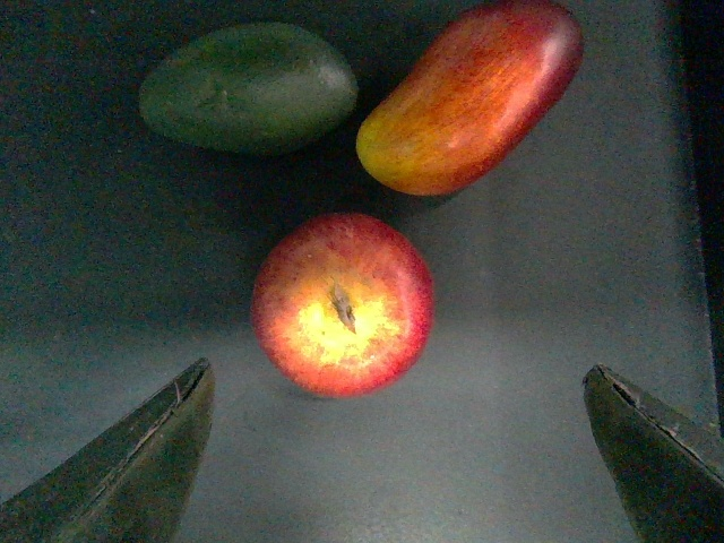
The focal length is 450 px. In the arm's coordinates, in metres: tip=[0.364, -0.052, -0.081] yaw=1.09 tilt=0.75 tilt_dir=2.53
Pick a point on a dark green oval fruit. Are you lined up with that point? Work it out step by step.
Dark green oval fruit: pixel (248, 88)
Where the gripper would land if lowered straight down: (359, 376)
Offset right in the picture ~ -0.048 m
Offset up in the picture ~ 0.118 m
Picture right, in the arm's axes = (cos(yaw), sin(yaw)) = (cos(1.09), sin(1.09)) = (0.462, 0.887)
Picture up, in the arm's axes = (-sin(yaw), cos(yaw)) = (-0.887, 0.462)
Move = offset right * picture right + offset up * picture up = -0.048 * (0.462, 0.887) + 0.118 * (-0.887, 0.462) = (-0.127, 0.012) m
Target = tip + move = (0.364, -0.052) + (-0.127, 0.012) = (0.237, -0.040) m
Length of the move = sqrt((-0.127)**2 + 0.012**2) = 0.128 m
Lined up (within 0.02 m)? 0.128 >= 0.02, so no
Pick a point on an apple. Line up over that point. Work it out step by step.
Apple: pixel (343, 306)
Where the gripper would land if lowered straight down: (359, 376)
Offset right in the picture ~ -0.006 m
Offset up in the picture ~ 0.025 m
Picture right, in the arm's axes = (cos(yaw), sin(yaw)) = (cos(1.09), sin(1.09)) = (0.462, 0.887)
Picture up, in the arm's axes = (-sin(yaw), cos(yaw)) = (-0.887, 0.462)
Move = offset right * picture right + offset up * picture up = -0.006 * (0.462, 0.887) + 0.025 * (-0.887, 0.462) = (-0.025, 0.006) m
Target = tip + move = (0.364, -0.052) + (-0.025, 0.006) = (0.339, -0.046) m
Length of the move = sqrt((-0.025)**2 + 0.006**2) = 0.026 m
Lined up before moving (within 0.02 m)? 0.026 >= 0.02, so no
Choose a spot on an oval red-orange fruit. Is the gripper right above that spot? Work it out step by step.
Oval red-orange fruit: pixel (470, 95)
Where the gripper would land if lowered straight down: (359, 376)
Offset right in the picture ~ 0.047 m
Offset up in the picture ~ 0.119 m
Picture right, in the arm's axes = (cos(yaw), sin(yaw)) = (cos(1.09), sin(1.09)) = (0.462, 0.887)
Picture up, in the arm's axes = (-sin(yaw), cos(yaw)) = (-0.887, 0.462)
Move = offset right * picture right + offset up * picture up = 0.047 * (0.462, 0.887) + 0.119 * (-0.887, 0.462) = (-0.084, 0.097) m
Target = tip + move = (0.364, -0.052) + (-0.084, 0.097) = (0.280, 0.045) m
Length of the move = sqrt((-0.084)**2 + 0.097**2) = 0.128 m
Lined up (within 0.02 m)? 0.128 >= 0.02, so no
